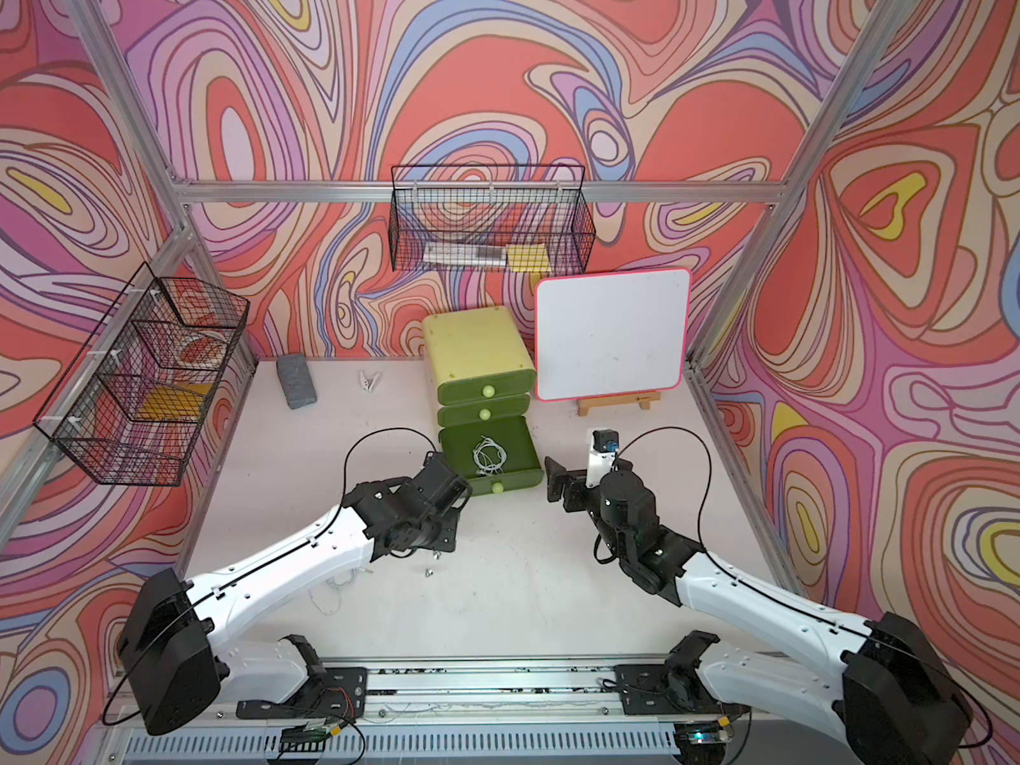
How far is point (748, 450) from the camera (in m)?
1.058
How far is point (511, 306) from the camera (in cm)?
114.9
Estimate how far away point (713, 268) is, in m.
1.065
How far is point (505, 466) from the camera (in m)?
1.008
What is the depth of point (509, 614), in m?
0.833
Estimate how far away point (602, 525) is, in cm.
68.3
